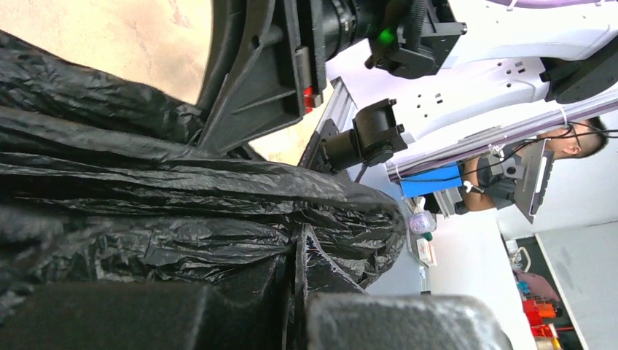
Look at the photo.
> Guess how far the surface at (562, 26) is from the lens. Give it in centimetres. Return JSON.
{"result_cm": 30.9}
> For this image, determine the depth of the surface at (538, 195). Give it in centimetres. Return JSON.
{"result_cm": 70.4}
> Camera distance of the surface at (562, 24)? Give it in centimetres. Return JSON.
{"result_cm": 30.8}
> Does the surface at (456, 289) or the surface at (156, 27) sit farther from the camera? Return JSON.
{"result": "surface at (456, 289)"}
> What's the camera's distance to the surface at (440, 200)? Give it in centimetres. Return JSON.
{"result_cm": 146.4}
